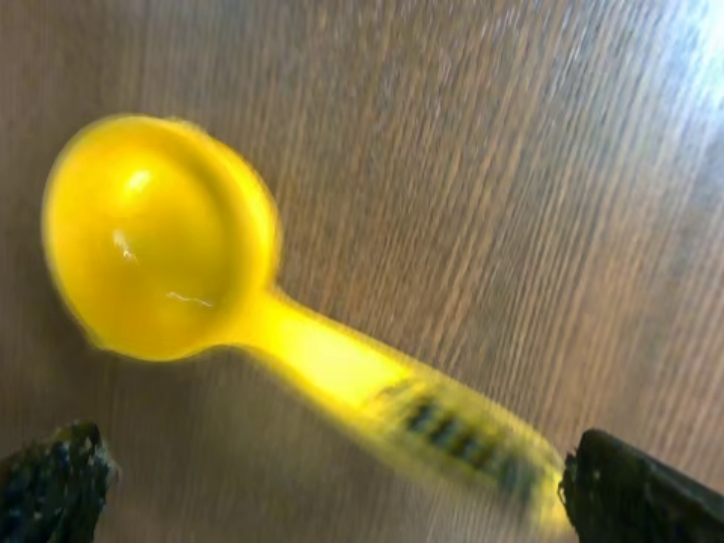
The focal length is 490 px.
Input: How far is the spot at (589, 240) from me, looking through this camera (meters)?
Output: 0.138 meters
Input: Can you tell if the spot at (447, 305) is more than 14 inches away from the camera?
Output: no
